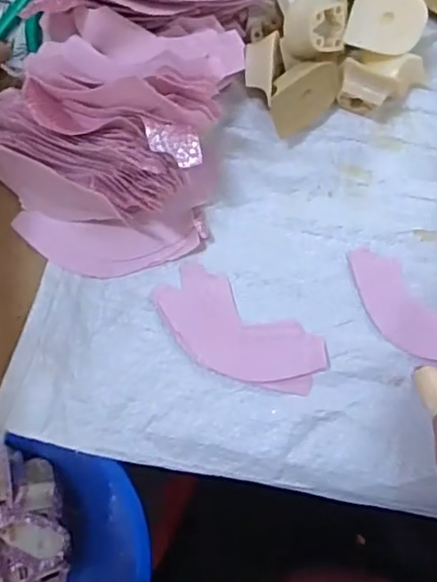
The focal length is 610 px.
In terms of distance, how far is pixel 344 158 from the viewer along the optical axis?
0.45 m

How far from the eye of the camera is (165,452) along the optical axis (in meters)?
0.42

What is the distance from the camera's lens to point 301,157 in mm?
450

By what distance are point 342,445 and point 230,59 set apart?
0.27 metres

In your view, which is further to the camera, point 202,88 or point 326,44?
point 326,44

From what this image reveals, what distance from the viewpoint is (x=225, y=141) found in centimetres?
44.7

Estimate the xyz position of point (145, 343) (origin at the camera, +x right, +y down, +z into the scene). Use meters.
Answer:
(-0.051, 0.037, 0.433)

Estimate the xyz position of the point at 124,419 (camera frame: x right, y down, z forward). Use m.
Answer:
(-0.064, 0.087, 0.424)

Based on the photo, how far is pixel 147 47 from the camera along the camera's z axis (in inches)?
16.05

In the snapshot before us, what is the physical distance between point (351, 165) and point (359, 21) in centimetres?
9.9

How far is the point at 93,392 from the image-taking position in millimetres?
424

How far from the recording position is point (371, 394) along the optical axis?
43.5 cm

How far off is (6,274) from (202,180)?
155mm

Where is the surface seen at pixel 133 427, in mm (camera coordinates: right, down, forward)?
(-58, 93, 424)

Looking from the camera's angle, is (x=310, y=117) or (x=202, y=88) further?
(x=310, y=117)

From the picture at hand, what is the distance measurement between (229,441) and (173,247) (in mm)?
140

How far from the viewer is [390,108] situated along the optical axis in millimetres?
449

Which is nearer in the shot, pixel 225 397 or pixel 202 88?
pixel 202 88

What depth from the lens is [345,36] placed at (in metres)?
0.41

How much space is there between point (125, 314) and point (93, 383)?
52 millimetres

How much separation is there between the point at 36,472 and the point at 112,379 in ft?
0.64
